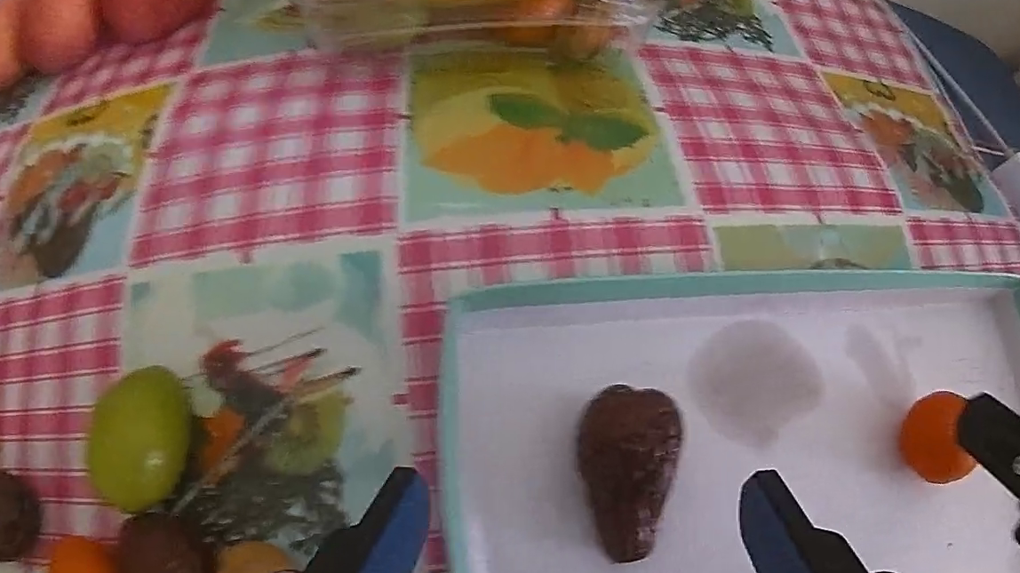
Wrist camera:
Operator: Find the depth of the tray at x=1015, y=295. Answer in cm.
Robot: 23.0 cm
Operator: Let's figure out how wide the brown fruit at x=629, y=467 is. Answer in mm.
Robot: 30 mm
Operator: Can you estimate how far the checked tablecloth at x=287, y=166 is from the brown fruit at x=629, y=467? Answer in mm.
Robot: 180 mm
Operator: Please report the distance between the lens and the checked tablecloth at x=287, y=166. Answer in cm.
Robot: 19.9 cm
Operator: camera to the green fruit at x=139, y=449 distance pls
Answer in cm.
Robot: 12.9 cm
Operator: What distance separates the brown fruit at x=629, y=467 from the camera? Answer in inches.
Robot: 6.2 in
